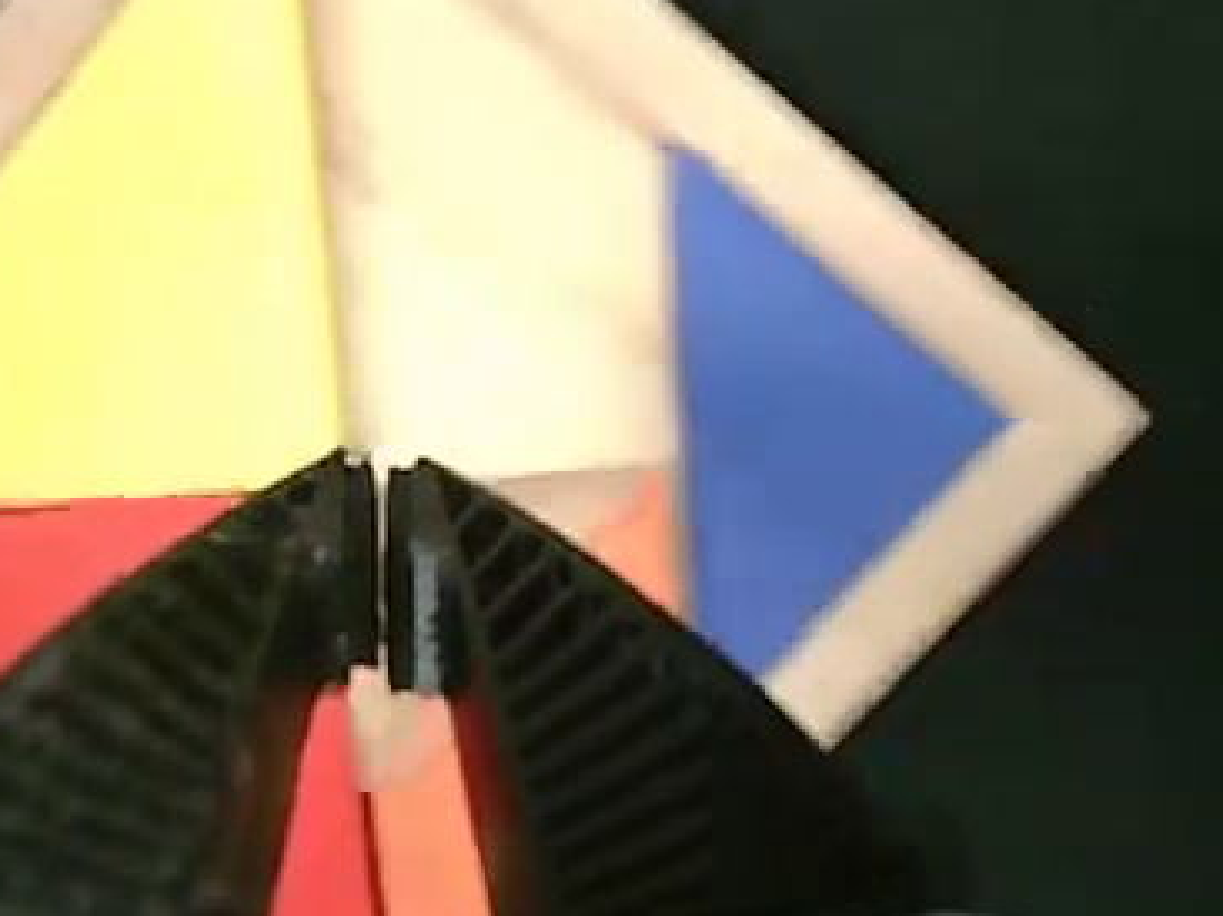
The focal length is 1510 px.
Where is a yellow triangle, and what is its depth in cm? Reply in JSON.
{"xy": [115, 329], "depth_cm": 17.1}
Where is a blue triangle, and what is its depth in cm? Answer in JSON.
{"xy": [827, 426], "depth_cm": 17.4}
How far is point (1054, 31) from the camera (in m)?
0.173
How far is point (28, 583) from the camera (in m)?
0.178
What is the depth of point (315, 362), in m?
0.171
